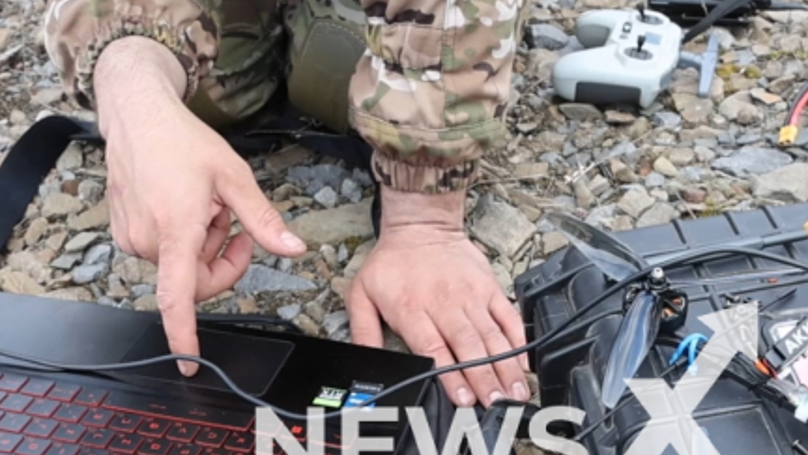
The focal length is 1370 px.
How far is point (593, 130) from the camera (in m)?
1.445
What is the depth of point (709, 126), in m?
1.449
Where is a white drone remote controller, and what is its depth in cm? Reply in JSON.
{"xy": [620, 58], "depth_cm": 143.0}
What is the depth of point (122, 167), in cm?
107.1
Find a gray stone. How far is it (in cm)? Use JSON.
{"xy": [797, 184], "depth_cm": 136.4}
